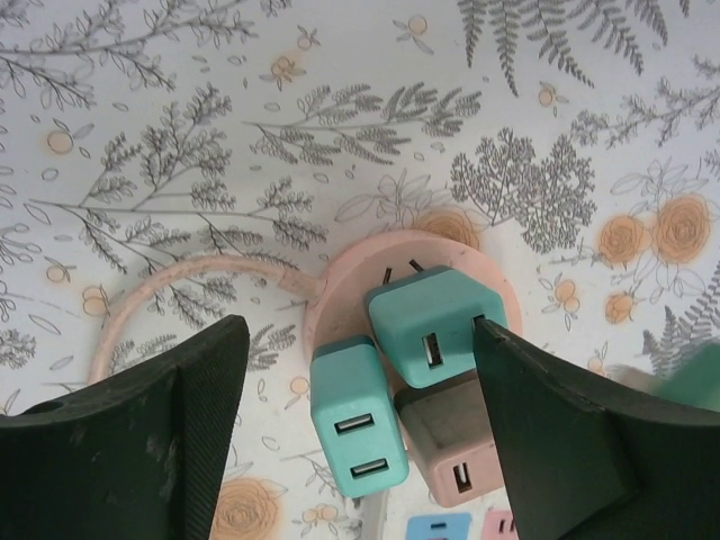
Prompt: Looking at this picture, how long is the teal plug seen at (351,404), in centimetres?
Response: roughly 5.6 centimetres

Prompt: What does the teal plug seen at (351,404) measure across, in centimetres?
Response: roughly 2.6 centimetres

